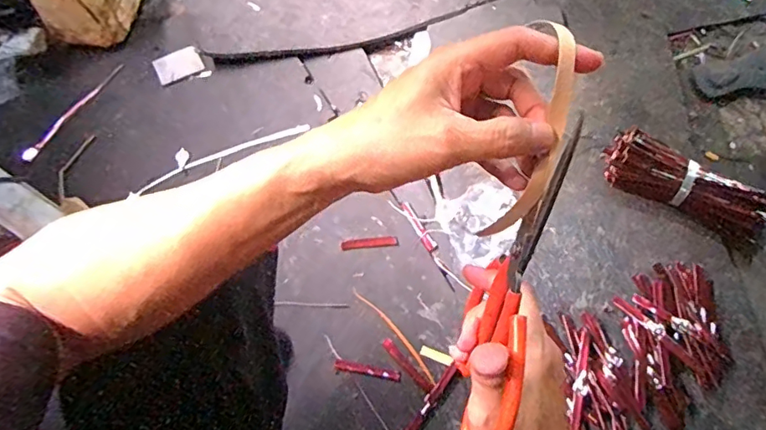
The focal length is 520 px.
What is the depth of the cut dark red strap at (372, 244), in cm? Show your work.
Edges: (340, 245), (398, 240)
Actual span ≈ 8.6 cm
Span in the image = √((398 − 340)² + (245 − 240)²) = 58 px
Distance from the camera = focal length × actual span ÷ span in the image = 520 × 8.6 ÷ 58 = 77.1 cm
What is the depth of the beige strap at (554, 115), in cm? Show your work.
Edges: (553, 21), (501, 231)
Actual span ≈ 12.4 cm
Span in the image = √((553 − 501)² + (231 − 21)²) = 216 px
Distance from the camera = focal length × actual span ÷ span in the image = 520 × 12.4 ÷ 216 = 29.9 cm
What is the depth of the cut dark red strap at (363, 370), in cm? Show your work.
Edges: (334, 364), (400, 376)
Actual span ≈ 9.5 cm
Span in the image = √((400 − 334)² + (376 − 364)²) = 67 px
Distance from the camera = focal length × actual span ÷ span in the image = 520 × 9.5 ÷ 67 = 73.7 cm
